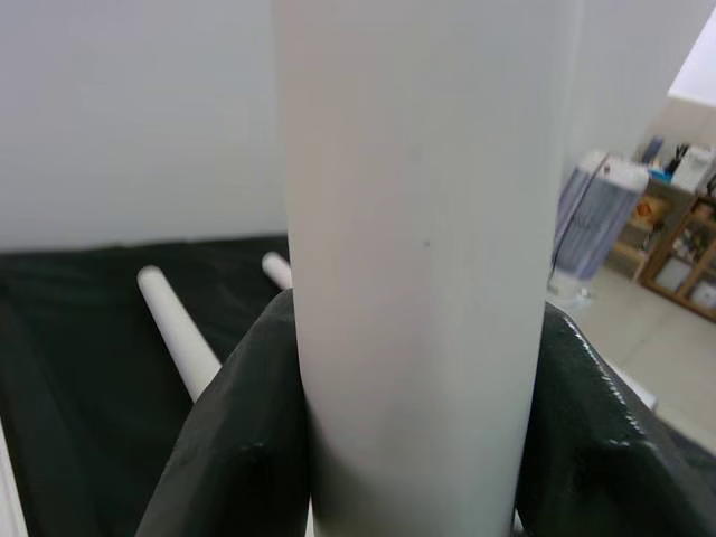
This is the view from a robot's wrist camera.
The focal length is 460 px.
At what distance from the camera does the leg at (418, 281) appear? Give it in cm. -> The scene depth at the leg at (418, 281) is 5.3 cm.
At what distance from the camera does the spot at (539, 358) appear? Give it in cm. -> The scene depth at the spot at (539, 358) is 6.7 cm.
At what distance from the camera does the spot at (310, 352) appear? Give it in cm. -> The scene depth at the spot at (310, 352) is 6.1 cm.
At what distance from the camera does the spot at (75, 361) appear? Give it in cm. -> The scene depth at the spot at (75, 361) is 36.4 cm.
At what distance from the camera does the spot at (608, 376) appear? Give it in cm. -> The scene depth at the spot at (608, 376) is 6.2 cm.
